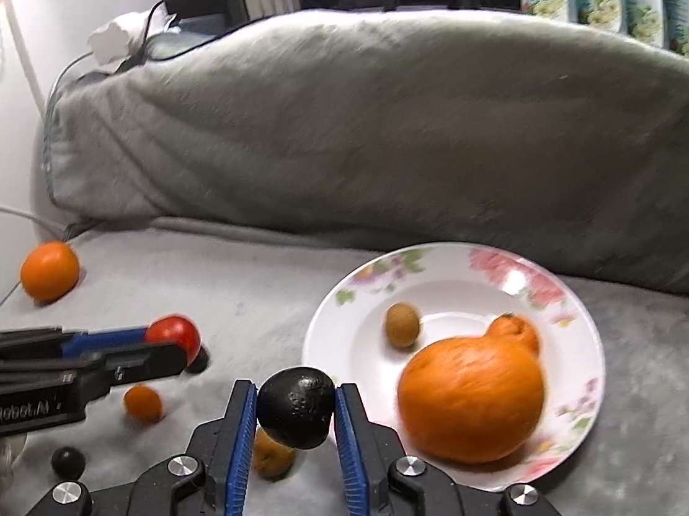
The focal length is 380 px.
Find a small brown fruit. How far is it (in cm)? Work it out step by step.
Pixel: (403, 326)
Edge pixels: (402, 302), (402, 350)
Span in the image = 350 - 302 = 48 px
Physical span ~ 3.1 cm
Depth = focal length * physical span / span in the image = 380 * 3.1 / 48 = 24.5 cm
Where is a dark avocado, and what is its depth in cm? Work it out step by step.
Pixel: (296, 406)
Edge pixels: (284, 445), (306, 366)
Span in the image = sqrt((306 - 284)**2 + (445 - 366)**2) = 82 px
Physical span ~ 2.7 cm
Depth = focal length * physical span / span in the image = 380 * 2.7 / 82 = 12.5 cm
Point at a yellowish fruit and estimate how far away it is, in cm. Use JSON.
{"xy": [273, 458], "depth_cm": 18.5}
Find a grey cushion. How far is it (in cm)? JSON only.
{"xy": [412, 135], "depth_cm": 23.9}
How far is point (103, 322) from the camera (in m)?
0.33
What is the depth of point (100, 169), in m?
0.43
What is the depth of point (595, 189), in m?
0.20
